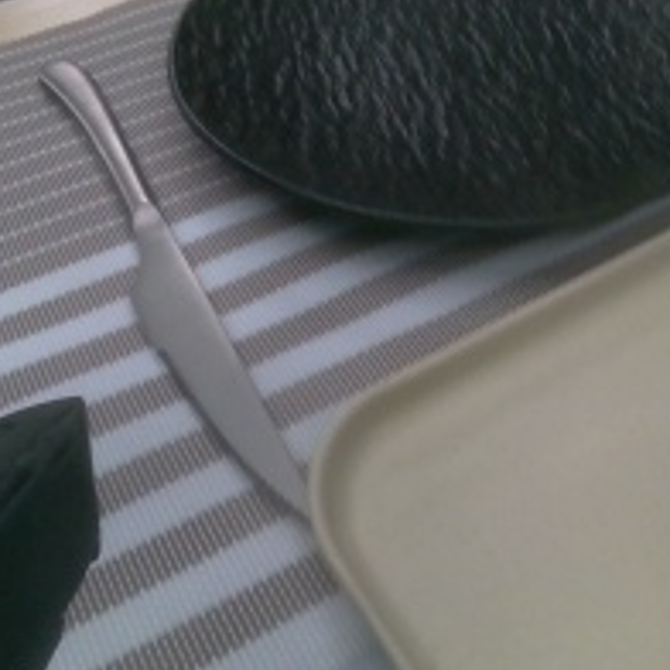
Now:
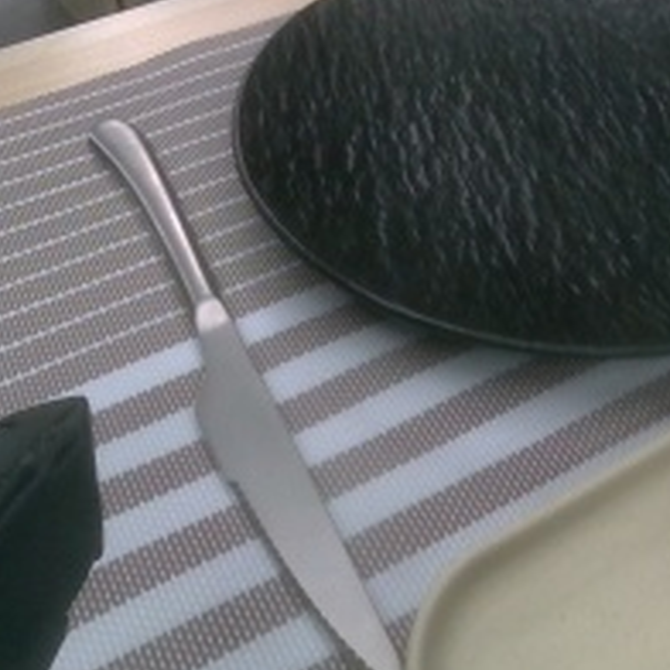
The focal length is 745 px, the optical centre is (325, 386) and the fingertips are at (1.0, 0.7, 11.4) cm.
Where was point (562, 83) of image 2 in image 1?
[477, 21]
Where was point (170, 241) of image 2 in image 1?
[112, 161]
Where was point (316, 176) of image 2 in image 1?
[245, 98]
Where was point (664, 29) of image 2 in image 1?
out of view
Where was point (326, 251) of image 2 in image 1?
[251, 154]
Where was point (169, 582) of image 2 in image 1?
[101, 436]
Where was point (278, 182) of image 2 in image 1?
[209, 102]
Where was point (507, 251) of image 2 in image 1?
[418, 156]
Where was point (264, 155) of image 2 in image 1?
[197, 79]
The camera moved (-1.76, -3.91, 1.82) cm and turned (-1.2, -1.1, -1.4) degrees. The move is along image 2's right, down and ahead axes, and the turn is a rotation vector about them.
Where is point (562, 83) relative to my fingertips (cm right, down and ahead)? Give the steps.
Match in image 1: (477, 21)
Lens distortion: small
Without the rotation = (477, 21) rotated by (1.2, 1.1, 1.4) degrees = (503, 4)
Parallax in y = 4 - 83 = -79 px
Pixels from centre = 4 - 386 = -382 px
Depth = (focal length · move down - pixels from centre · move ahead) / parallax = (745 · (-3.91) - (-382) · 1.82) / (-79) = (-2912.95 - (-695.24)) / (-79) = -2217.71 / (-79) = 28.1 cm
Right of the camera = (x - centre x) · depth / focal length = (562 - 325) · 28.1 / 745 = 8.9 cm
Down from the camera = (y - centre y) · depth / focal length = (83 - 386) · 28.1 / 745 = -11.4 cm
From the fingertips = (right, down, depth) - fingertips = (8.9, -11.4, 28.1) - (1.0, 0.7, 11.4) = (7.9, -12.1, 16.7) cm
Between the fingers? no
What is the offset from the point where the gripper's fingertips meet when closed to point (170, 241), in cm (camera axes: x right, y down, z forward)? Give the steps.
Match in image 1: (112, 161)
Lens distortion: small
Without the rotation = (112, 161) rotated by (1.2, 1.1, 1.4) degrees = (132, 140)
Parallax in y = 140 - 241 = -101 px
Pixels from centre = 140 - 386 = -246 px
Depth = (focal length · move down - pixels from centre · move ahead) / parallax = (745 · (-3.91) - (-246) · 1.82) / (-101) = (-2912.95 - (-447.72)) / (-101) = -2465.23 / (-101) = 24.4 cm
Right of the camera = (x - centre x) · depth / focal length = (170 - 325) · 24.4 / 745 = -5.1 cm
Down from the camera = (y - centre y) · depth / focal length = (241 - 386) · 24.4 / 745 = -4.7 cm
From the fingertips = (right, down, depth) - fingertips = (-5.1, -4.7, 24.4) - (1.0, 0.7, 11.4) = (-6.1, -5.4, 13.0) cm
Between the fingers? no
